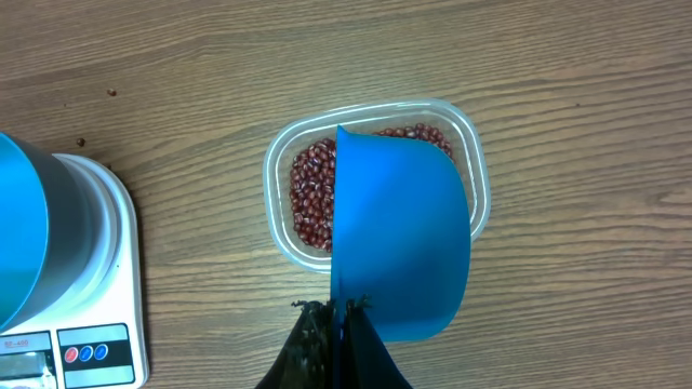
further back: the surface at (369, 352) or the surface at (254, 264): surface at (254, 264)
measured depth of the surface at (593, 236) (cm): 30.3
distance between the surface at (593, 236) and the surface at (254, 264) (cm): 30.2
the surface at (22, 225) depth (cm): 30.6
